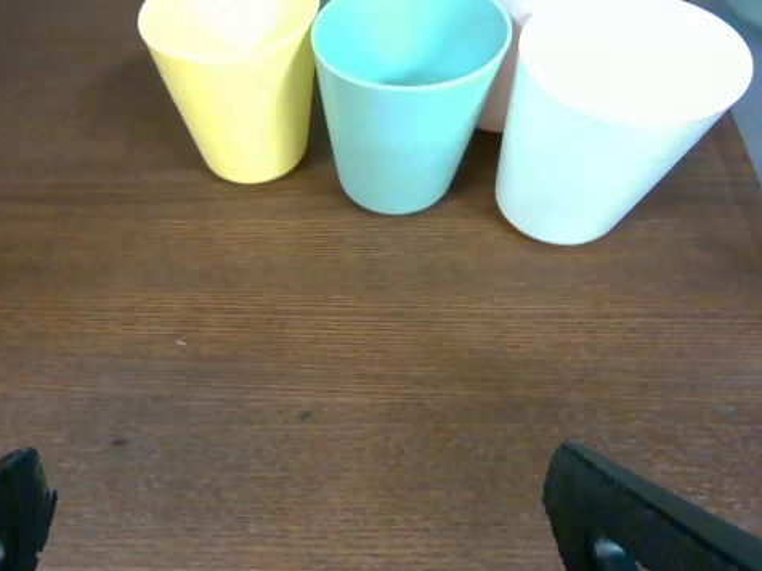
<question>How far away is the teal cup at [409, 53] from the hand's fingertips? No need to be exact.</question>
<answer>approx 8 inches</answer>
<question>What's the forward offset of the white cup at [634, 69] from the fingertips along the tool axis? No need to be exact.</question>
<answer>Approximately 6 inches.</answer>
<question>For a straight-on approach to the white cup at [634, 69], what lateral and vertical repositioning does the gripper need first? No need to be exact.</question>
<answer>Just 5 inches to the right and 2 inches up.</answer>
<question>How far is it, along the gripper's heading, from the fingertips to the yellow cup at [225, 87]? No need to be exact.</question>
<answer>That'd be 6 inches.</answer>
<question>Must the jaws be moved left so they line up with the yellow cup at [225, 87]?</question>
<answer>yes</answer>
